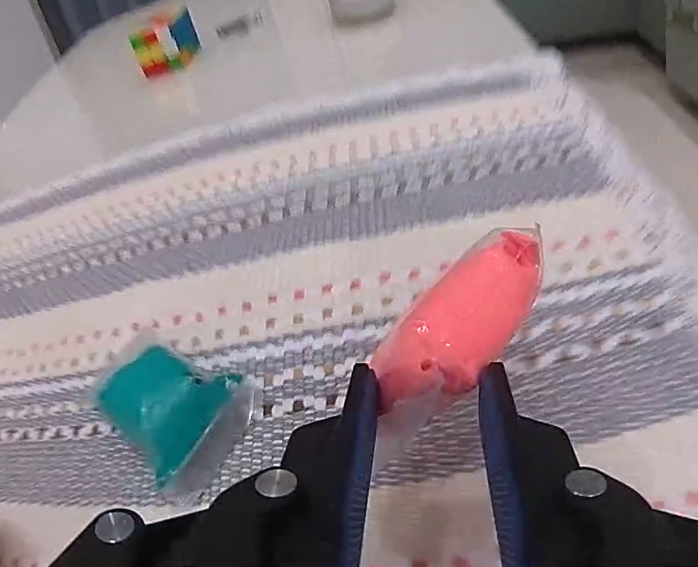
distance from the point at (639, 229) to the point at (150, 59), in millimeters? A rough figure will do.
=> approx 528 mm
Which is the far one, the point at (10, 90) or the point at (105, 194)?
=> The more distant is the point at (10, 90).
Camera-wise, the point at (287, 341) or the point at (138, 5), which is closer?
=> The point at (287, 341) is closer.
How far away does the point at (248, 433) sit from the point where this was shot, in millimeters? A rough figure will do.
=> 203 mm.
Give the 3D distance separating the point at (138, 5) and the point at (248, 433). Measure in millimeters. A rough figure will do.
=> About 2244 mm, straight-line.
